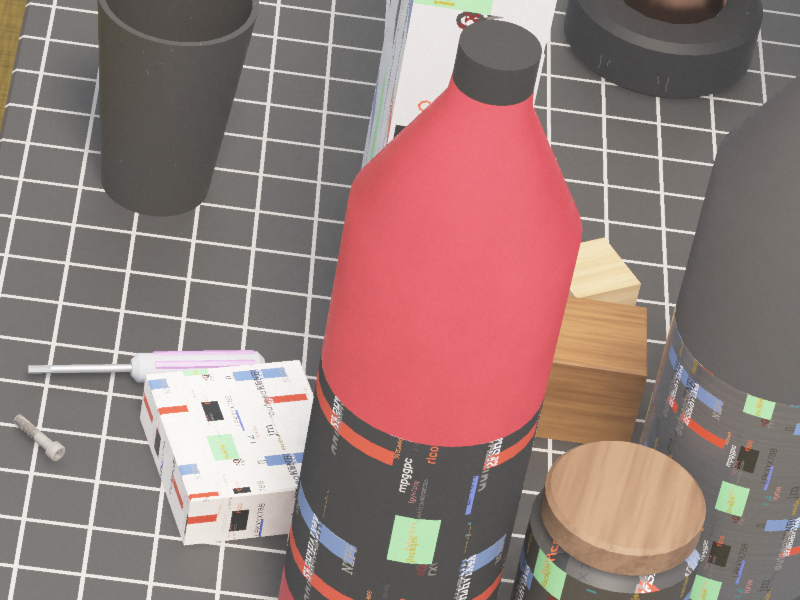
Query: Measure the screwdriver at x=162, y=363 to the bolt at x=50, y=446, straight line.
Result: 0.07 metres
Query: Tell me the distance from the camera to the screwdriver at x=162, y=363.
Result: 1.48 metres
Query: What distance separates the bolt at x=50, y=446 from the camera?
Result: 1.44 metres
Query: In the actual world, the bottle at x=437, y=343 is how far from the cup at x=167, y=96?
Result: 0.34 metres
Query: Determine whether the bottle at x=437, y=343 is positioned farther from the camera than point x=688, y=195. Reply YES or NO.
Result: NO
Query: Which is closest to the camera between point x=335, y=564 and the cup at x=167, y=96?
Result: Point x=335, y=564
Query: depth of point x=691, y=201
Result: 1.65 metres
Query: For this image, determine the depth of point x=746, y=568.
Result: 1.36 metres
